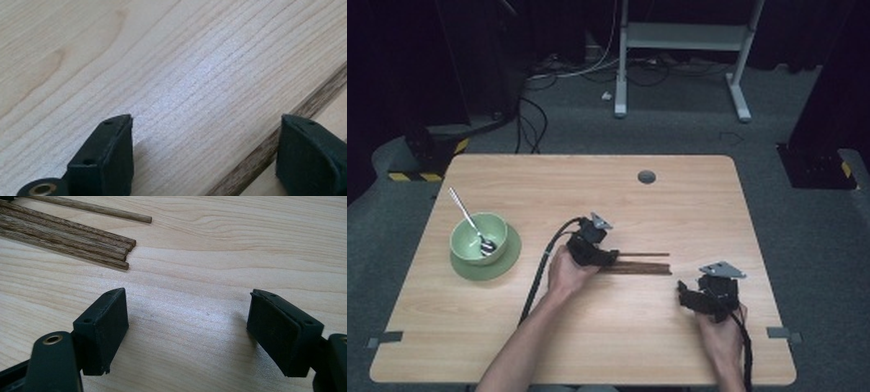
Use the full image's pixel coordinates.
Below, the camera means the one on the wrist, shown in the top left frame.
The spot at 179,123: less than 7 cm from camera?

Nope.

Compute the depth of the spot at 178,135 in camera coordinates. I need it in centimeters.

11.1 cm.

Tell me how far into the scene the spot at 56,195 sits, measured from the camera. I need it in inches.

2.4 in.

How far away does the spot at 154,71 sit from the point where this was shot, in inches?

4.9 in.

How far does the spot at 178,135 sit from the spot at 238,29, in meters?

0.058 m.

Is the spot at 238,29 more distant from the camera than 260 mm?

Nope.

